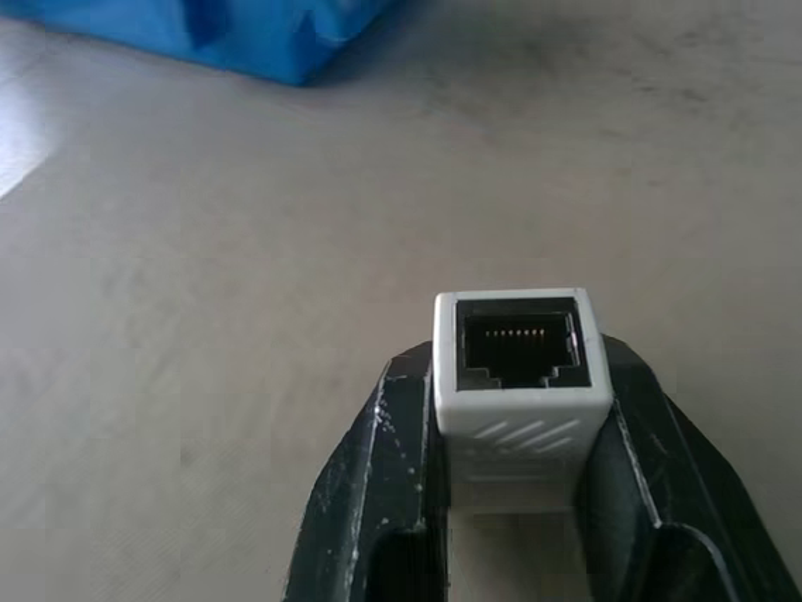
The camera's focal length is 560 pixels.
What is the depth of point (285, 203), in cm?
14.3
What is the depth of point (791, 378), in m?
0.102
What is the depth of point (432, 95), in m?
0.175
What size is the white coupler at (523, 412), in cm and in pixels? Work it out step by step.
Real size ≈ 3.2 cm
Edge pixels: (519, 291), (527, 510)
Size in pixels = √((527 − 519)² + (510 − 291)²) = 219 px
